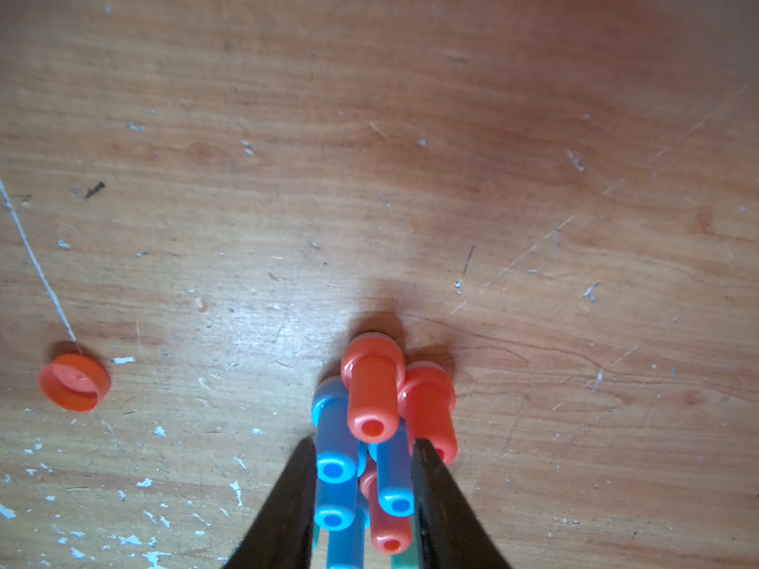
Moving straight along its axis, the tool tip reaches the level of the orange plastic stamp at (x=373, y=368) after 1 in.
The lateral move that lines the hand up with the orange cap at (x=76, y=384) is 5 in left.
Looking down the gripper's axis, the fingertips are behind the orange cap at (x=76, y=384) by 2 in.
